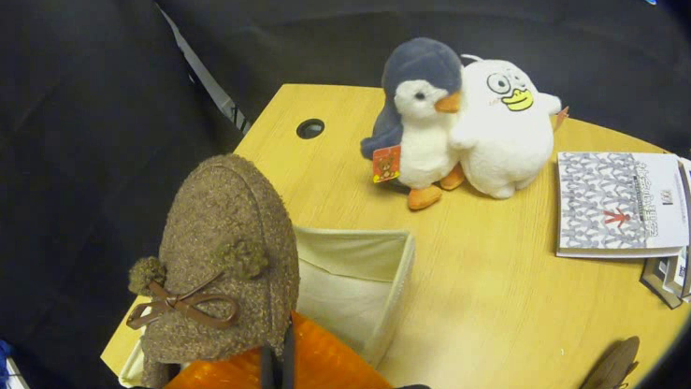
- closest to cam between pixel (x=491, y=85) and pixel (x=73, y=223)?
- Pixel (x=491, y=85).
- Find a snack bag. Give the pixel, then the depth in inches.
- I don't see the snack bag anywhere in the frame.
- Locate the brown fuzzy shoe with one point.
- (x=230, y=259)
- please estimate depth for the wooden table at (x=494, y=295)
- Approx. 13.1 in.
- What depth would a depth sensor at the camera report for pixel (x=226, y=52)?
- Approx. 27.4 in.
